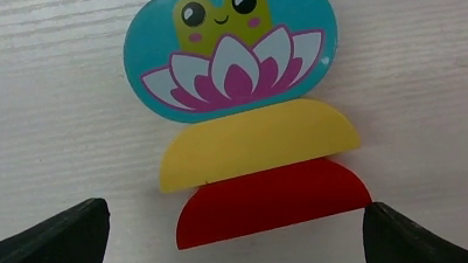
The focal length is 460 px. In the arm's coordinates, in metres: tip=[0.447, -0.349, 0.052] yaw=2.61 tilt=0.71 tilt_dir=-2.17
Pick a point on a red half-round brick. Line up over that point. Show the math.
Red half-round brick: pixel (271, 203)
Going straight down, the gripper lands at: (231, 210)
Error right in the picture: about 0.013 m
Error up in the picture: about 0.004 m
Picture right, in the arm's axes = (cos(yaw), sin(yaw)) = (cos(2.61), sin(2.61)) = (-0.862, 0.507)
Picture up, in the arm's axes = (-sin(yaw), cos(yaw)) = (-0.507, -0.862)
Move = error right * picture right + error up * picture up = 0.013 * (-0.862, 0.507) + 0.004 * (-0.507, -0.862) = (-0.013, 0.003) m
New position = tip + move = (0.447, -0.349) + (-0.013, 0.003) = (0.434, -0.346) m
Length of the move = sqrt((-0.013)^2 + 0.003^2) = 0.013 m
Lined up before the move (within 0.02 m)? 0.013 < 0.02, so yes
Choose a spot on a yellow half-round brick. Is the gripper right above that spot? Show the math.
Yellow half-round brick: pixel (256, 143)
Going straight down, the gripper lands at: (231, 210)
Error right in the picture: about 0.007 m
Error up in the picture: about 0.023 m
Picture right, in the arm's axes = (cos(yaw), sin(yaw)) = (cos(2.61), sin(2.61)) = (-0.862, 0.507)
Picture up, in the arm's axes = (-sin(yaw), cos(yaw)) = (-0.507, -0.862)
Move = error right * picture right + error up * picture up = 0.007 * (-0.862, 0.507) + 0.023 * (-0.507, -0.862) = (-0.018, -0.016) m
New position = tip + move = (0.447, -0.349) + (-0.018, -0.016) = (0.429, -0.365) m
Length of the move = sqrt((-0.018)^2 + (-0.016)^2) = 0.024 m
Lined up (within 0.02 m)? 0.024 >= 0.02, so no
